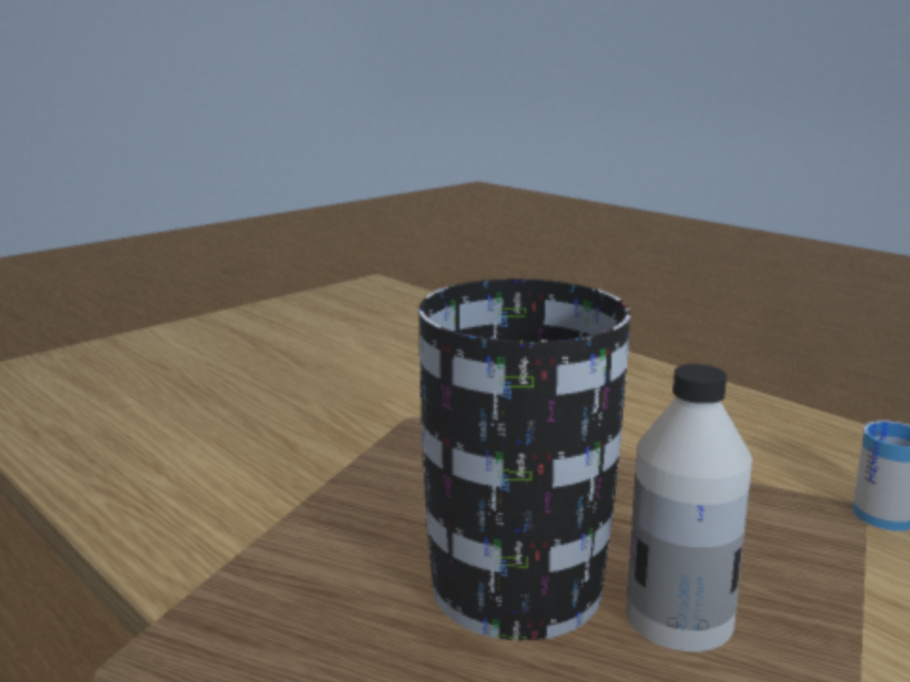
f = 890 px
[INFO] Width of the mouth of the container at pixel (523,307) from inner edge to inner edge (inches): 5
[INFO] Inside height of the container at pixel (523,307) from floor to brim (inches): 8
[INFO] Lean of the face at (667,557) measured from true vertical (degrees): 0
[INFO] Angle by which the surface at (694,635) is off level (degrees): 89
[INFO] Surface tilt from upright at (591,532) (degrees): 3
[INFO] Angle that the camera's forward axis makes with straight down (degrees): 70
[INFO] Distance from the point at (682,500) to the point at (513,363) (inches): 5
